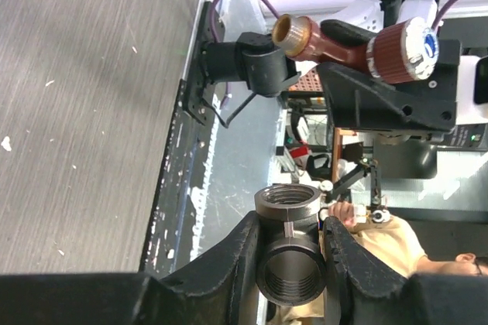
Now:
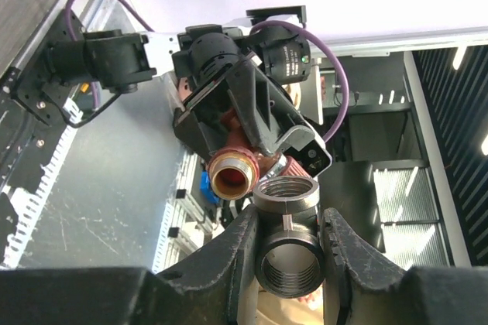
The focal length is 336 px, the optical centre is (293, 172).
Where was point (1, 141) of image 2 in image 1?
[181, 151]
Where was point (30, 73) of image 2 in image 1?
[193, 83]
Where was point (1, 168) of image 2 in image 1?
[183, 174]
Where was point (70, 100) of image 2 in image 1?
[215, 95]
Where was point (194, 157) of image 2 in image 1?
[286, 110]
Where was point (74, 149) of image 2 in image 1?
[218, 139]
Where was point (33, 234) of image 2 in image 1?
[203, 220]
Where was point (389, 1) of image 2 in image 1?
out of view
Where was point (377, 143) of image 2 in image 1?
hidden
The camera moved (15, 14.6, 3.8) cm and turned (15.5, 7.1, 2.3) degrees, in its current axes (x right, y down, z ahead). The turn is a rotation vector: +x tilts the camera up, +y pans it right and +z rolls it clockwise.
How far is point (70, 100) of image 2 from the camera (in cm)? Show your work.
Same point in image 1: (215, 95)
Lens distortion: small
With the camera's turn undone = (215, 95) rotated by (-15.5, -7.1, -2.3) degrees = (171, 190)
Shift in x = 171 - 70 = 101 px
Pixels from centre = 171 - 293 = -122 px
Depth = (focal length · move right - pixels from centre · move ahead) / shift = (336 · 15 - (-122) · 3.8) / 101 = (5040 - (-463.6)) / 101 = 5503.6 / 101 = 54.5 cm
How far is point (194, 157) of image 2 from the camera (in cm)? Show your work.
Same point in image 1: (286, 110)
Lens distortion: small
With the camera's turn undone = (286, 110) rotated by (-15.5, -7.1, -2.3) degrees = (243, 203)
Shift in x = 243 - 194 = 49 px
Pixels from centre = 243 - 293 = -50 px
Depth = (focal length · move right - pixels from centre · move ahead) / shift = (336 · 15 - (-50) · 3.8) / 49 = (5040 - (-190)) / 49 = 5230 / 49 = 106.7 cm
